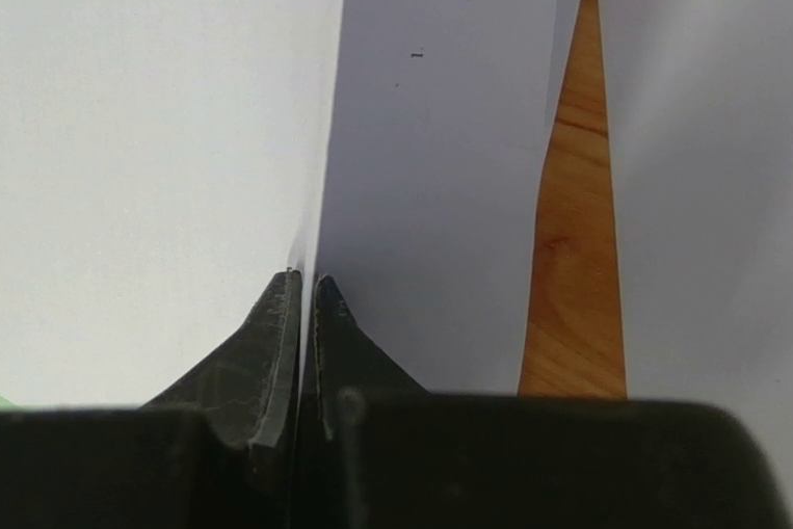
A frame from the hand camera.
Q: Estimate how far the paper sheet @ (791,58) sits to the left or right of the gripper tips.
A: Right: 7.3 cm.
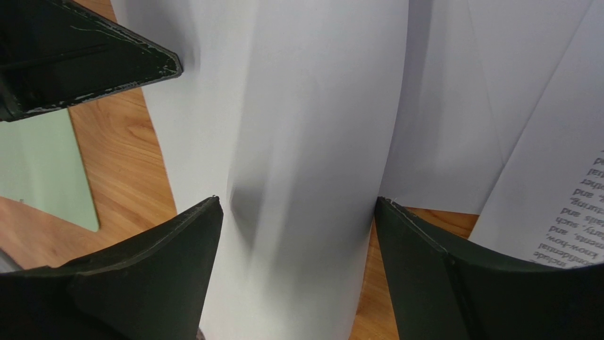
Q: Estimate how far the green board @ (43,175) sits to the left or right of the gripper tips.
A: Left: 31.5 cm.
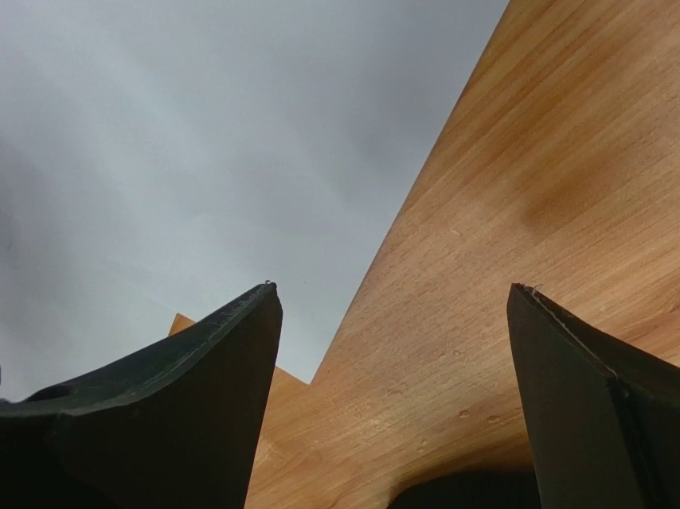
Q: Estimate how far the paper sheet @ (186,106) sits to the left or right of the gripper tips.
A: Left: 7.4 cm.
